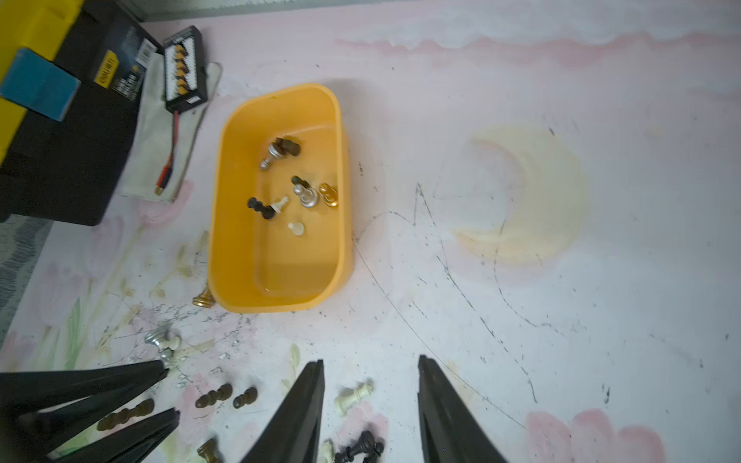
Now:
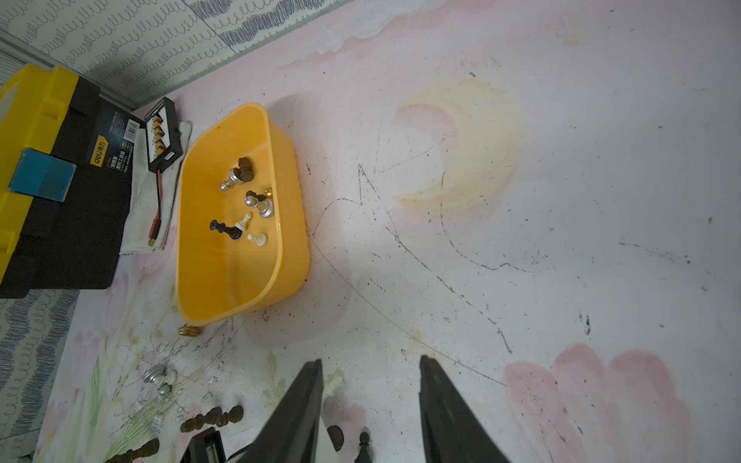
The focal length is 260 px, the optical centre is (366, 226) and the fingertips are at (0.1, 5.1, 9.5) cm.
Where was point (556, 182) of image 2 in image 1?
[608, 264]
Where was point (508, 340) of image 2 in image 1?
[536, 391]
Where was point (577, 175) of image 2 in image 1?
[627, 263]
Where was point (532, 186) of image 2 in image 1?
[585, 261]
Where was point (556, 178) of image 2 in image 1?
[608, 260]
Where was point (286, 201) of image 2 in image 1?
[347, 206]
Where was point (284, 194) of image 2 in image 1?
[346, 199]
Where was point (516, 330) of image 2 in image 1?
[545, 385]
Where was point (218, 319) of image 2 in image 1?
[261, 313]
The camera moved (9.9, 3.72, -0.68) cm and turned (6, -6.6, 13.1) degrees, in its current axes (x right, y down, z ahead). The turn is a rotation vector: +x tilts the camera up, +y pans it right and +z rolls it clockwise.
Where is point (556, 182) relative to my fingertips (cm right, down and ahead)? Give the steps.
Match in image 1: (608, 264)
Lens distortion: small
With the camera's turn undone = (608, 264) rotated by (-6, 6.6, -13.1) degrees = (680, 231)
Parallax in x = 680 − 556 = 124 px
Pixels from centre = 680 − 366 = 314 px
Depth = (focal length × move right − pixels from centre × move ahead) ÷ parallax = (260 × 9.9 − 314 × (-0.68)) ÷ 124 = (2574 − (-213.52)) ÷ 124 = 2787.52 ÷ 124 = 22.5 cm
Right of the camera ≈ 16.6 cm
Down from the camera ≈ -3.5 cm
Offset = (right, down, depth) − fingertips = (16.6, -3.5, 22.5) − (0.1, 5.1, 9.5) = (16.5, -8.6, 13.0) cm
Would the fingertips close on that exact spot? no
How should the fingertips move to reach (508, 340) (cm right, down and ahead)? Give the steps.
Match in image 1: (536, 391)
Lens distortion: small
With the camera's turn undone = (536, 391) rotated by (-6, 6.6, -13.1) degrees = (641, 396)
Parallax in x = 641 − 508 = 133 px
Pixels from centre = 641 − 366 = 275 px
Depth = (focal length × move right − pixels from centre × move ahead) ÷ parallax = (260 × 9.9 − 275 × (-0.68)) ÷ 133 = (2574 − (-187)) ÷ 133 = 2761 ÷ 133 = 20.8 cm
Right of the camera ≈ 11.5 cm
Down from the camera ≈ 8.6 cm
Offset = (right, down, depth) − fingertips = (11.5, 8.6, 20.8) − (0.1, 5.1, 9.5) = (11.4, 3.5, 11.3) cm
Would the fingertips close on that exact spot? no
